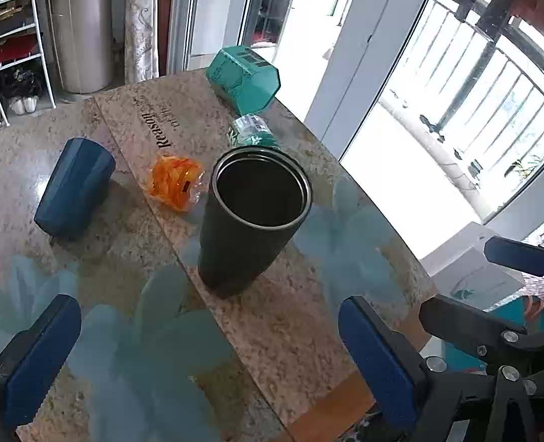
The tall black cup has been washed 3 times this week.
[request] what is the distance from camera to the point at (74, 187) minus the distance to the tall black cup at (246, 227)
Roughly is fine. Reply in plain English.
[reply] About 9 cm.
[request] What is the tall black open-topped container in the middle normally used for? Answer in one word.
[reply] Drinking
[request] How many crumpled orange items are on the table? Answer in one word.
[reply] One
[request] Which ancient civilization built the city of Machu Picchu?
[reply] The Inca
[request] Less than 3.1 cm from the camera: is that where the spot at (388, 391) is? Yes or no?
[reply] no
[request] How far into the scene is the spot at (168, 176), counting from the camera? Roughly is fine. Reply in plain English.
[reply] I'd estimate 34 cm.
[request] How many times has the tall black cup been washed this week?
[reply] 3 times
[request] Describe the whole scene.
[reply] A speckled brown tabletop holds a tall black cup, a crumpled orange item, a dark blue object and a teal object with flat sides. Dark gripper parts show along the lower edges of the view. A bright white area and some railings are visible beyond the table.
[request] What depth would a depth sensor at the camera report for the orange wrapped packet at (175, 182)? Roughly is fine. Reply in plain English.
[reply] Roughly 34 cm from the viewpoint.
